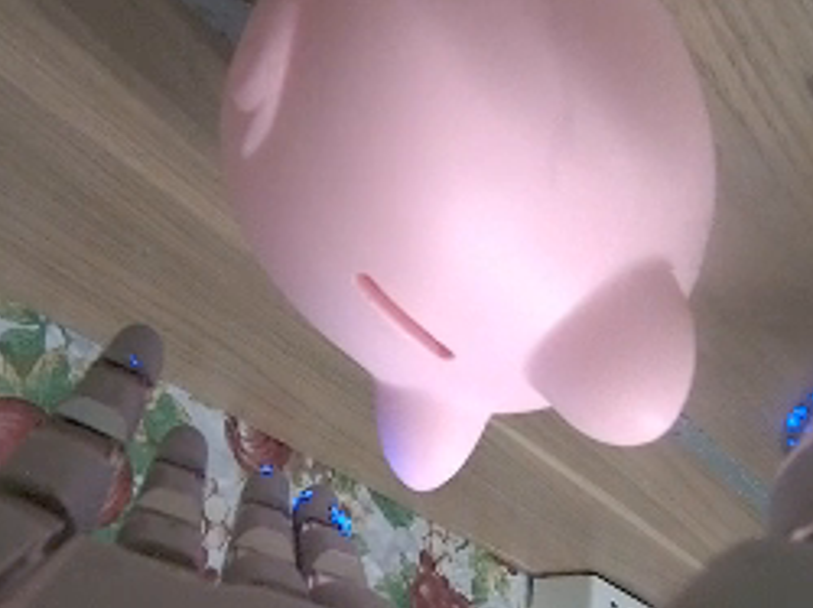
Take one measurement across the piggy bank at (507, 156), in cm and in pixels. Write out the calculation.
Real size ≈ 10.6 cm
Endpoints: (287, 297), (682, 46)
Apparent size = sqrt((682 - 287)^2 + (297 - 46)^2) = 468 px
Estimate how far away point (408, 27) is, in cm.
14.3
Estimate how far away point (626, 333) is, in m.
0.163
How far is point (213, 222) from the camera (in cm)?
34.0
